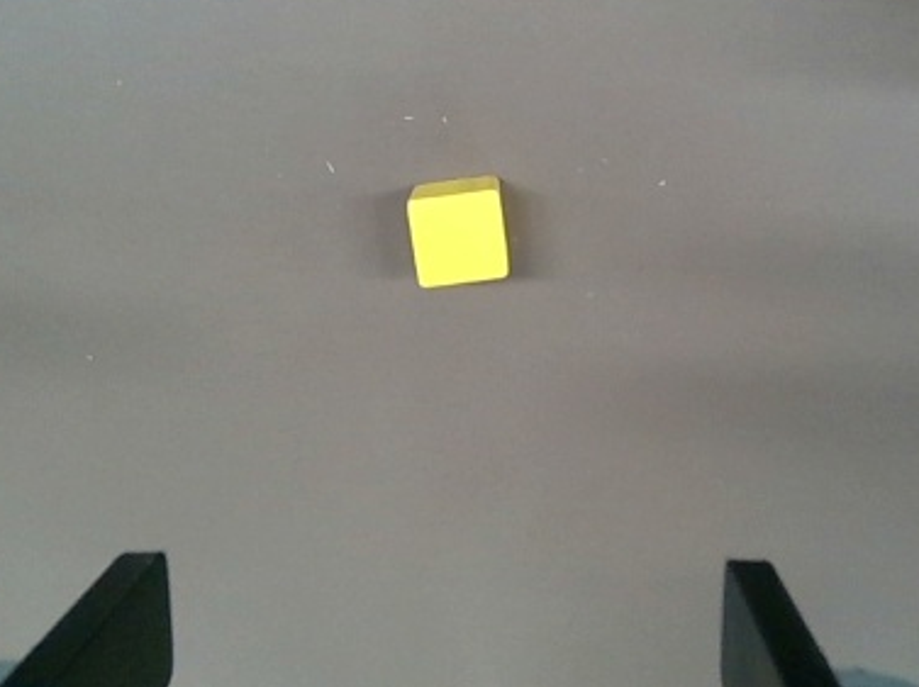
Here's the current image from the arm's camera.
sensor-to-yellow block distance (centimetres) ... 51
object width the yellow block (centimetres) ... 5
